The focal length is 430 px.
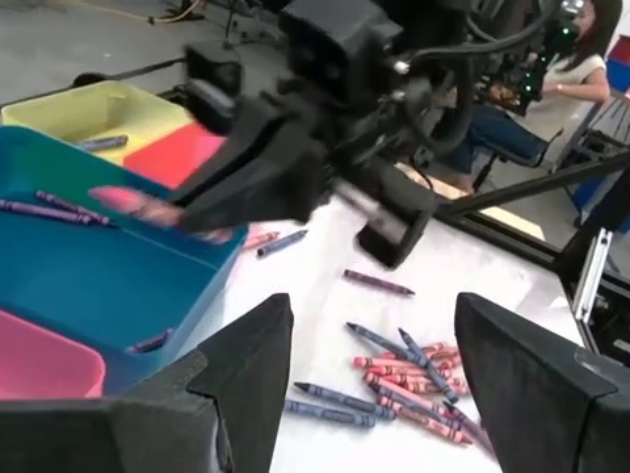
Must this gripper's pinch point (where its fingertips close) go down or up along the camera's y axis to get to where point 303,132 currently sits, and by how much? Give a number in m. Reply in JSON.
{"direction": "up", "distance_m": 0.083}

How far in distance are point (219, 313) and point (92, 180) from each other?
7.43 inches

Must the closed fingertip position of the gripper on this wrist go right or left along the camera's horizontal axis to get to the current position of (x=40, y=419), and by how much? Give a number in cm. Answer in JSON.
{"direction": "left", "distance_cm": 3.8}

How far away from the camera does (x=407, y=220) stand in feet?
0.853

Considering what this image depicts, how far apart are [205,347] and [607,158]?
0.729 meters

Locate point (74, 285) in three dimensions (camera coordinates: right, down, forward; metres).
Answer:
(-0.214, 0.044, 0.385)

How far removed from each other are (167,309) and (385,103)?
0.275 metres

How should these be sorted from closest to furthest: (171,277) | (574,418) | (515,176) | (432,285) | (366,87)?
(574,418), (366,87), (171,277), (432,285), (515,176)

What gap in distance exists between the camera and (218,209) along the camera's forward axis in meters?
0.225

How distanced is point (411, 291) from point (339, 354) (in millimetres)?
160

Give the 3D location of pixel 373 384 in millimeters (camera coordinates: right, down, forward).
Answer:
(56, 140, 400)

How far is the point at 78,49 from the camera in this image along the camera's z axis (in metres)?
3.084

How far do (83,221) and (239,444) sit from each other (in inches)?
17.63

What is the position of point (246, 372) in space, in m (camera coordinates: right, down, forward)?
(-0.011, 0.022, 0.070)

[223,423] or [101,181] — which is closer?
[223,423]

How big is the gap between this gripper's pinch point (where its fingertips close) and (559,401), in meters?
0.052

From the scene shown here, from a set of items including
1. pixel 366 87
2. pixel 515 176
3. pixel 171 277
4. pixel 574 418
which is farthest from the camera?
pixel 515 176

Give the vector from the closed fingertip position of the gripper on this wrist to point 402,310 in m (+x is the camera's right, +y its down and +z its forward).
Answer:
(0.091, 0.070, 0.402)

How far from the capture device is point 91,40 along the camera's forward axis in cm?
331.0

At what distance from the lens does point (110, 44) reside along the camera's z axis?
3.371m

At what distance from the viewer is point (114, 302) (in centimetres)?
38.6

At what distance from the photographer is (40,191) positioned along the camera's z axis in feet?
1.501

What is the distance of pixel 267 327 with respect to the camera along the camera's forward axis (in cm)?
8.5

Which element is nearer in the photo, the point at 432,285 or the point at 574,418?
the point at 574,418

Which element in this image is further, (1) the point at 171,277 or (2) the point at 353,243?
(2) the point at 353,243

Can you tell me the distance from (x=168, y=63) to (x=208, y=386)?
3874 millimetres

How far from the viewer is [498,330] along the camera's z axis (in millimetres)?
81
